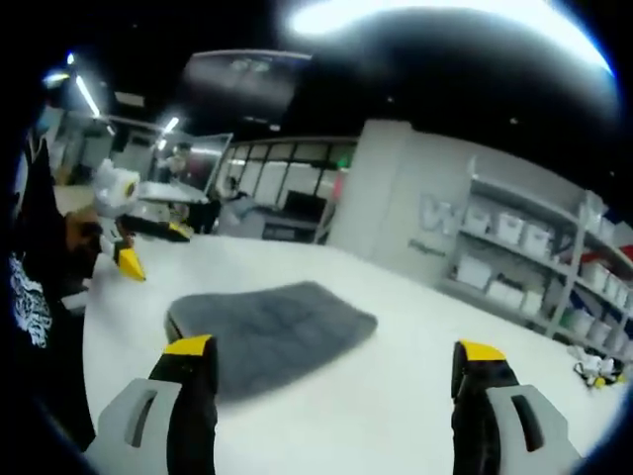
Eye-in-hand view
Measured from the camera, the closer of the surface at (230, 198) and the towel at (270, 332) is the towel at (270, 332).
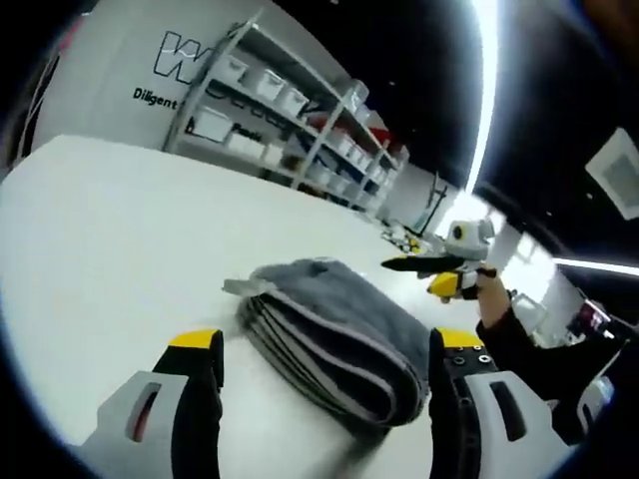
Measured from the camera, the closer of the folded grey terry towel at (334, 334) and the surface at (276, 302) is the folded grey terry towel at (334, 334).
